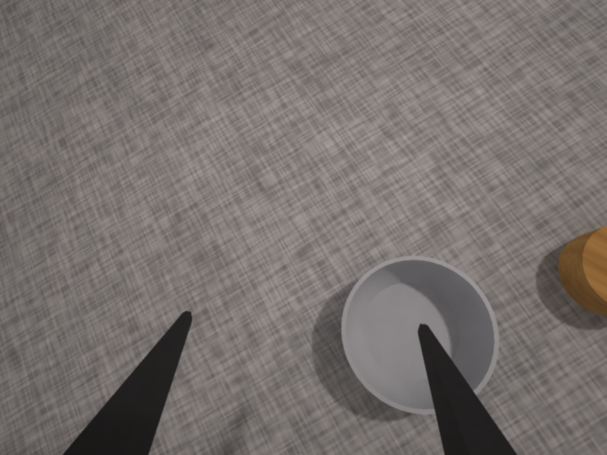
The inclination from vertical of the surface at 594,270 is 90°.
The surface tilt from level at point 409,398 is 70°.
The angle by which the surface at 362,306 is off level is 55°.
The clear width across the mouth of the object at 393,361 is 3.3 inches.
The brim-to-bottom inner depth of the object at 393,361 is 1.1 inches.
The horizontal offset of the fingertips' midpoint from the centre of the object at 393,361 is 2.1 inches.
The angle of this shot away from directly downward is 17°.
